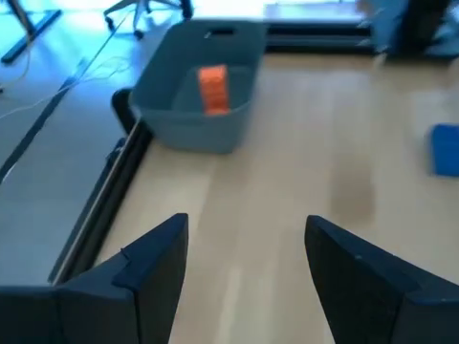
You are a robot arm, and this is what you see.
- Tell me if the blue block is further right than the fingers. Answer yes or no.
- yes
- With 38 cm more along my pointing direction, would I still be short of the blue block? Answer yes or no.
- no
